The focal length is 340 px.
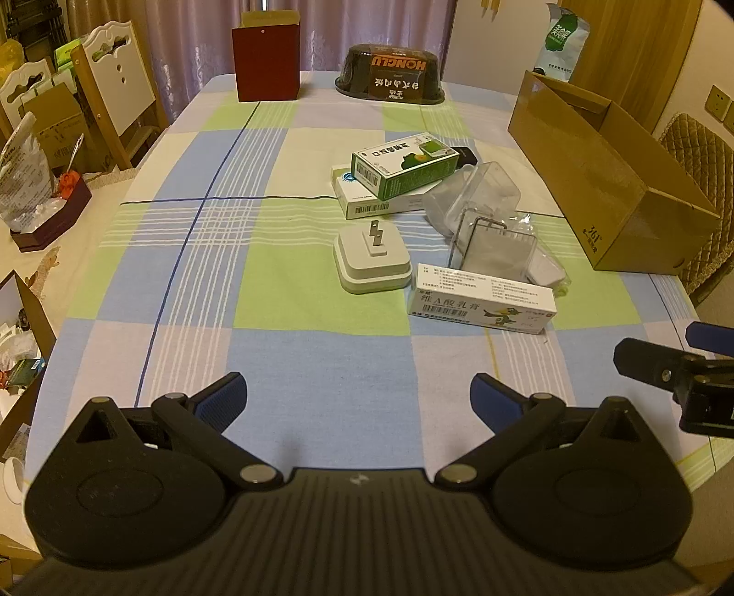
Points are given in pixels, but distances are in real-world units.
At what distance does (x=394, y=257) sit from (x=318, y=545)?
259 mm

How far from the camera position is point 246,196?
36.6cm

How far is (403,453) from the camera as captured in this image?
218 millimetres

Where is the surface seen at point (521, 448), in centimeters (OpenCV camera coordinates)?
(3.7, 3.5, 6.5)

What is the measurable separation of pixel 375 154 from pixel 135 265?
0.906ft

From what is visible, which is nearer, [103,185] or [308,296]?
[308,296]

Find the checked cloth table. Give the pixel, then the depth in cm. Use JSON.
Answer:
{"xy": [192, 284], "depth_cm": 28.9}

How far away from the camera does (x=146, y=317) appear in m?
0.26

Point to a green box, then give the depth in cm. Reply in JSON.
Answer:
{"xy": [403, 165], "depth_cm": 33.1}

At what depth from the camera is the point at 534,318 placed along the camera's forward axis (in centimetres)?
26.4

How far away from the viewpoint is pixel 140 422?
7.6 cm

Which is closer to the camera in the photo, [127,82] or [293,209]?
[293,209]

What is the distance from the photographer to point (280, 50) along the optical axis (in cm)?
44.4

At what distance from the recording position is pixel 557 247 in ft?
1.18

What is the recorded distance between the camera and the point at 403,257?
0.947 ft

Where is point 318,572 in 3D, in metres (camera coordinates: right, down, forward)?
(-0.006, 0.040, 0.036)

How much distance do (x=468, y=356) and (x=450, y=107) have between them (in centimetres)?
50.4

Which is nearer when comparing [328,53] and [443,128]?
[443,128]

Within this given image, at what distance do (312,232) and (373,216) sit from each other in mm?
69

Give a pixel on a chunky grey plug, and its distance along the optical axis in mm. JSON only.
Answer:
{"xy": [372, 262], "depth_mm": 283}
